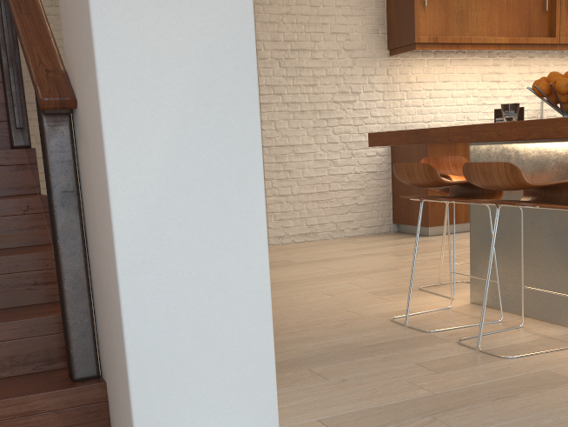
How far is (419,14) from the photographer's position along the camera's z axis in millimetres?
6945

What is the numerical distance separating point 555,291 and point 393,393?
123 cm

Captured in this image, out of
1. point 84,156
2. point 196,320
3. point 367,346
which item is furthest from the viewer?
point 367,346

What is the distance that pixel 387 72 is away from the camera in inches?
289

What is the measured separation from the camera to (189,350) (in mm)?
2143

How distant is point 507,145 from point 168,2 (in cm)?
213

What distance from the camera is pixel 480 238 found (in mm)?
3907

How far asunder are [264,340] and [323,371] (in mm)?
745

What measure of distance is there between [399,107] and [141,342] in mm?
5695

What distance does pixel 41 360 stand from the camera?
8.37 ft

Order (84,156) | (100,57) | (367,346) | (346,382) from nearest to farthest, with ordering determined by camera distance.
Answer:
(100,57), (84,156), (346,382), (367,346)

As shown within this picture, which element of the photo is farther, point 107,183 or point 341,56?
point 341,56

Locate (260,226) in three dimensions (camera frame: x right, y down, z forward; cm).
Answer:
(-7, 4, 221)

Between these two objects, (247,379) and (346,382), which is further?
(346,382)

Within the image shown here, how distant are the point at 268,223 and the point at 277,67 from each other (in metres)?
1.37

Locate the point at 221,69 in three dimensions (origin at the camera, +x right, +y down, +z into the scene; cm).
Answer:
(-17, -39, 214)

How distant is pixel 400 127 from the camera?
7431 millimetres

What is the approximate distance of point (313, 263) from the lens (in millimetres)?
5756

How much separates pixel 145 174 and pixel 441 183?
1726 mm

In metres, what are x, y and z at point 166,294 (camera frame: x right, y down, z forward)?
(-0.33, 0.23, 2.11)

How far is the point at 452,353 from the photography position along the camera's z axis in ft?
10.1

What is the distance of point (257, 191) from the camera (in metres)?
2.20
